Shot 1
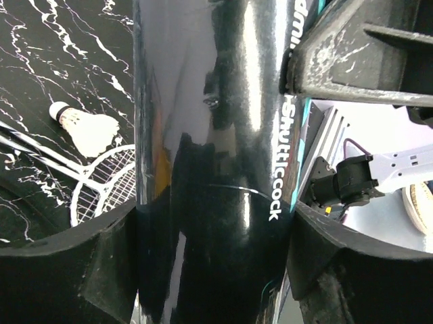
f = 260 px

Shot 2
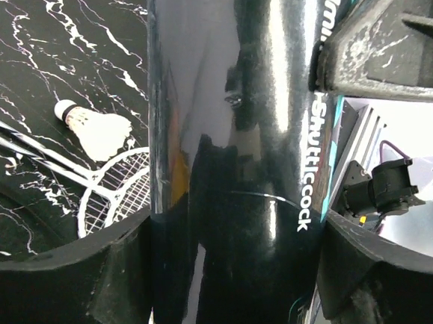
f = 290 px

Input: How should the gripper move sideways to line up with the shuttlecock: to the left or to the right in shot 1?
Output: Left
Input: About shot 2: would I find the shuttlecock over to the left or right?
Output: Left
